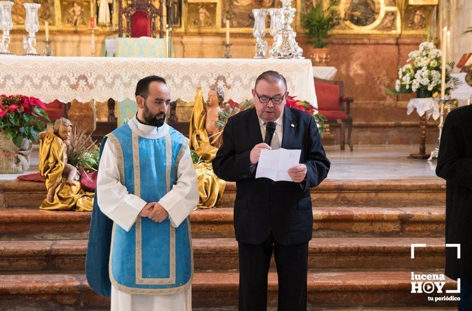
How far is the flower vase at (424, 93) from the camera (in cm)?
828.9
